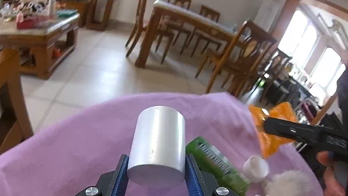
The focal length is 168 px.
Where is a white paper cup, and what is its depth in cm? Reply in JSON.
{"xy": [158, 148], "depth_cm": 10.7}
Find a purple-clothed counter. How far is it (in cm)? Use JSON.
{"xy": [45, 155], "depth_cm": 13.8}
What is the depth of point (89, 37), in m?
2.230
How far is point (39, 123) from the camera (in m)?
0.981
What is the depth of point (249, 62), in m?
1.604
